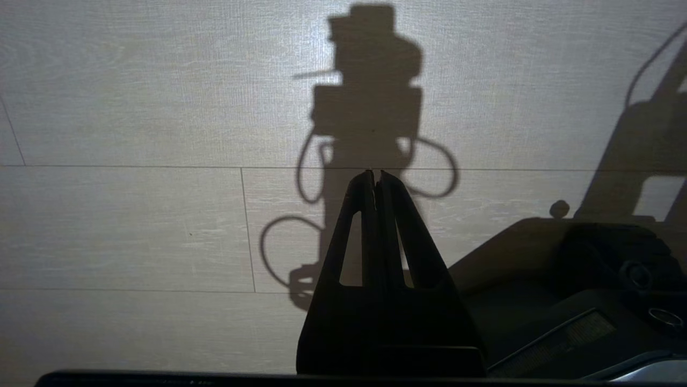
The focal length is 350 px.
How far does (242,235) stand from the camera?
19.13 inches

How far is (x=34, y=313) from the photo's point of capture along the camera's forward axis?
54.8 cm

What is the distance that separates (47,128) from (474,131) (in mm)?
532

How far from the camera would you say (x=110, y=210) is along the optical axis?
475mm

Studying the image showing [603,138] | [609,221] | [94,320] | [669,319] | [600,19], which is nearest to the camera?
[669,319]

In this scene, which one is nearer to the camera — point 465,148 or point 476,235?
point 465,148

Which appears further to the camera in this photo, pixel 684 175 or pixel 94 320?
pixel 94 320

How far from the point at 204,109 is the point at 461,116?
312 millimetres

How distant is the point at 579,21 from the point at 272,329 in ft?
1.88

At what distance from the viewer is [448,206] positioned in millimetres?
468

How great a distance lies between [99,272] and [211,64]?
360mm

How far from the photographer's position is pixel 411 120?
16.68 inches

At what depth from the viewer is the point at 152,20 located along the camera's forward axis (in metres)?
0.38

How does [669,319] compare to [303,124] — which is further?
[303,124]

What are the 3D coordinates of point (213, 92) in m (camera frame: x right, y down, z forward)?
(-0.154, -0.125, 0.412)

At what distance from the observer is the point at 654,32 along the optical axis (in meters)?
0.38

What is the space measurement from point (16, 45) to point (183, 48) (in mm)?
192

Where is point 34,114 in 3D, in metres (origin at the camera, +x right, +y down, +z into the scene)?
(-0.382, -0.102, 0.426)

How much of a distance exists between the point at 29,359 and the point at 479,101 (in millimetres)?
813

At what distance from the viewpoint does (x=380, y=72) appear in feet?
1.32

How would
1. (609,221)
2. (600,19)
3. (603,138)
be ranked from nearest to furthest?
1. (600,19)
2. (603,138)
3. (609,221)

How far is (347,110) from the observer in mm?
419

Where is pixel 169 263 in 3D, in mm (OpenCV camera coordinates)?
(-253, 96, 506)
